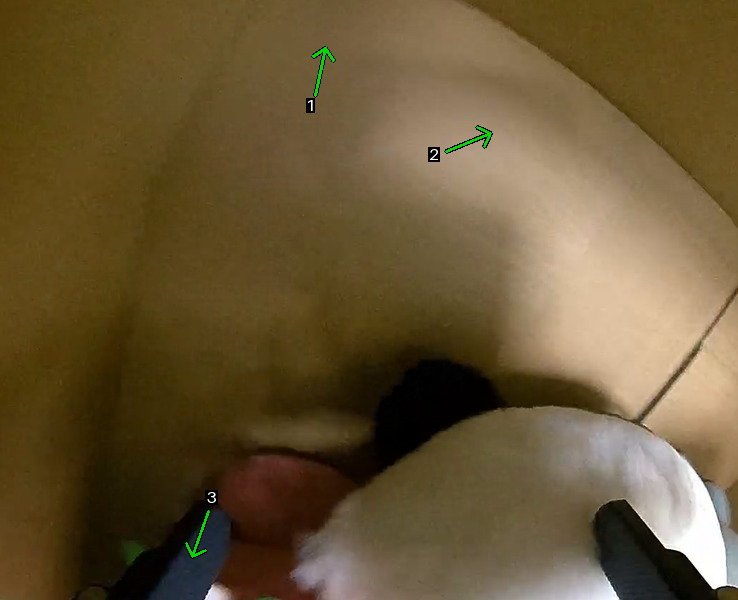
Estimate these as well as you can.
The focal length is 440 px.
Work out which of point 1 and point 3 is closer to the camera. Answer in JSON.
{"value": "point 3"}
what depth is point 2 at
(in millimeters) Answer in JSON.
{"value_mm": 158}
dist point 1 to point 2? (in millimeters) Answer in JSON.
{"value_mm": 71}
